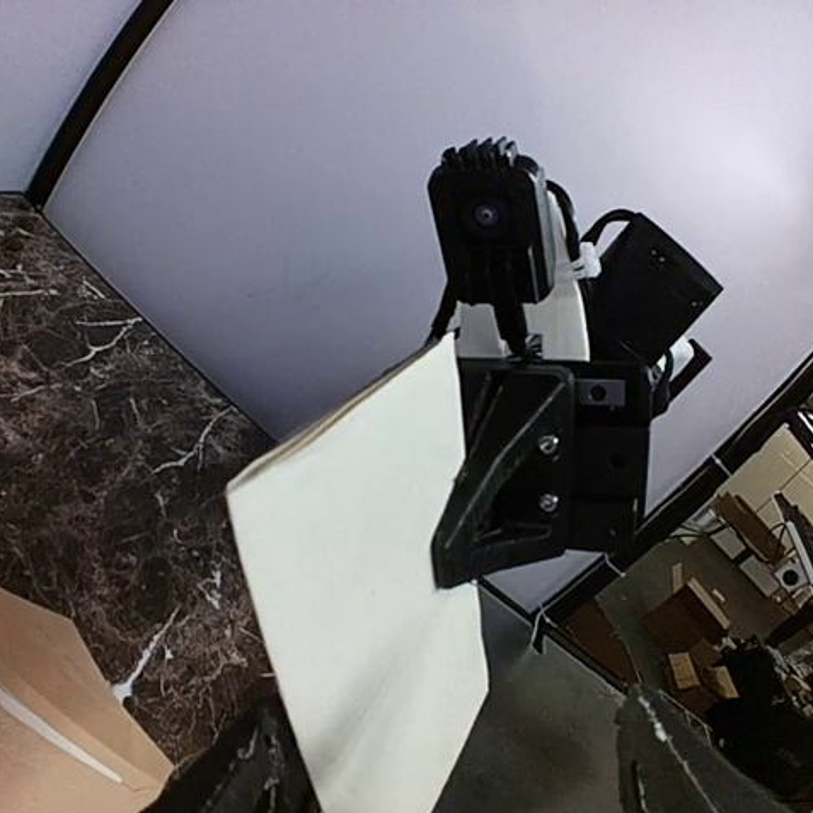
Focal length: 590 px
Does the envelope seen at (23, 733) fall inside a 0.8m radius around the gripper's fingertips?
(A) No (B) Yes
B
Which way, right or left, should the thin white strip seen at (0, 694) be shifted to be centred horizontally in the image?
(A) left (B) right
B
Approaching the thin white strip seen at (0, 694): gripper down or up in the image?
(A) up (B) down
B
